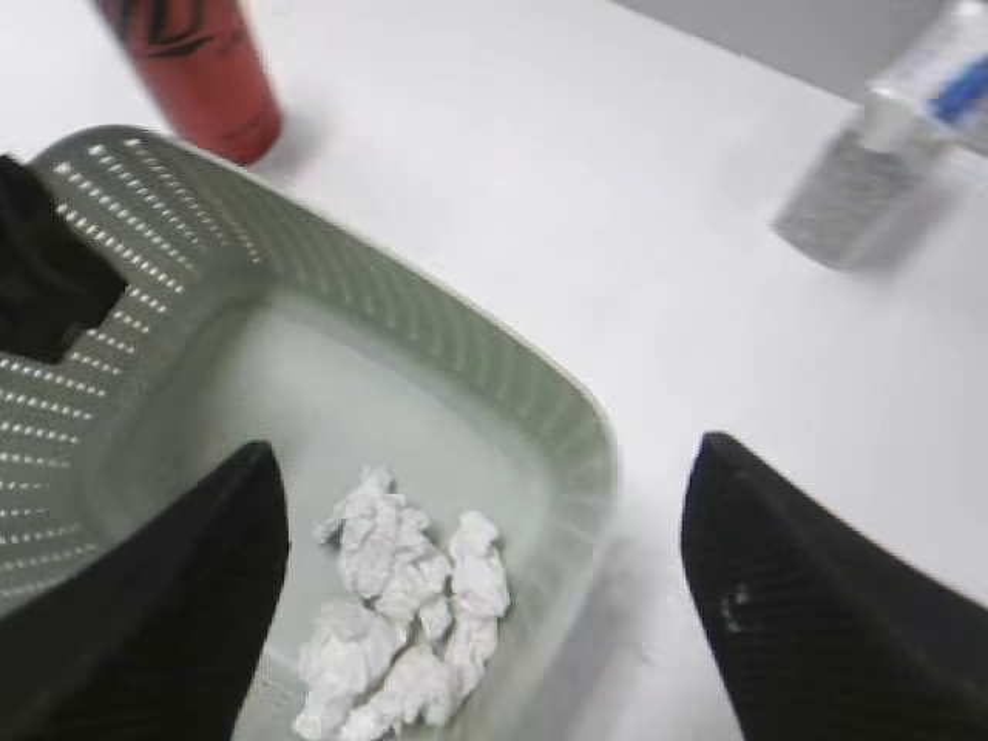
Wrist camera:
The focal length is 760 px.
Where in the image can you see any wads?
405,610
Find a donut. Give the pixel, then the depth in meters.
not in this picture
